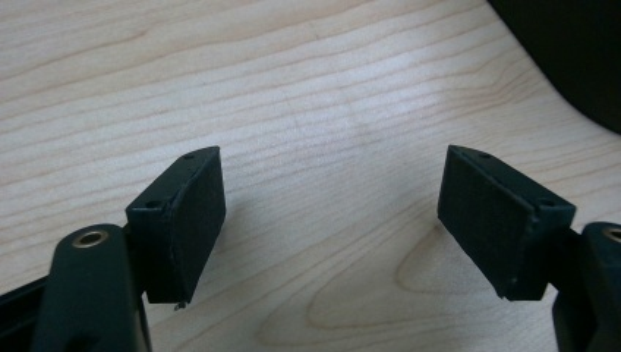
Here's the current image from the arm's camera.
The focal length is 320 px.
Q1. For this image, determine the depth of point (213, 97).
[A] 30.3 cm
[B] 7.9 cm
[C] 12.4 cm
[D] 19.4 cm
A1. C

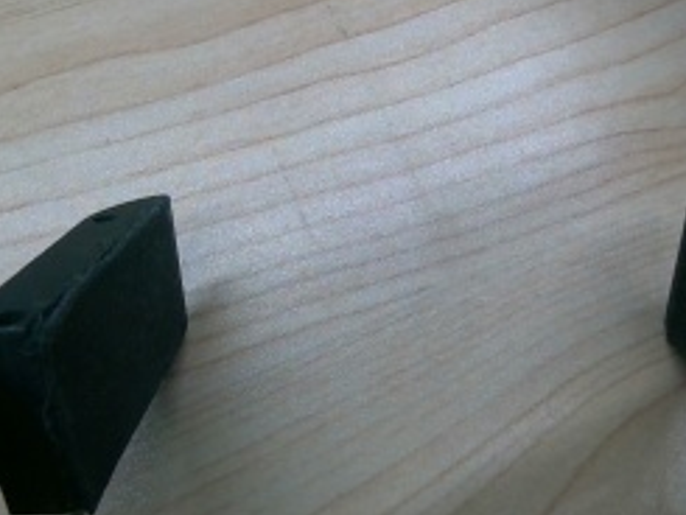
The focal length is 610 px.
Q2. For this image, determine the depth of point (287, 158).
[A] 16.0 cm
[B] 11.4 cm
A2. B

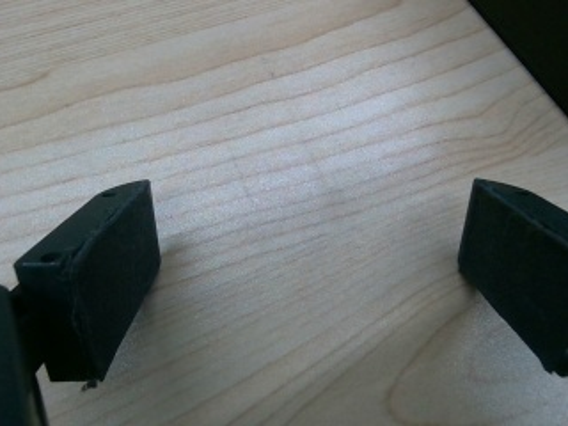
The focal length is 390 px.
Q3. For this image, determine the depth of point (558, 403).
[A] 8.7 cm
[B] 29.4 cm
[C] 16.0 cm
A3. A

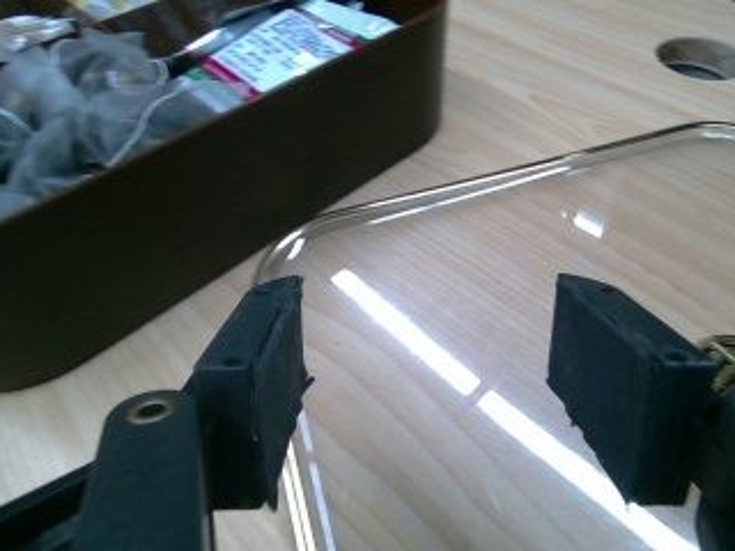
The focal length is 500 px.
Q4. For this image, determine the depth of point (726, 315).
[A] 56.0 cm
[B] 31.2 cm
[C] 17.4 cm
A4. C

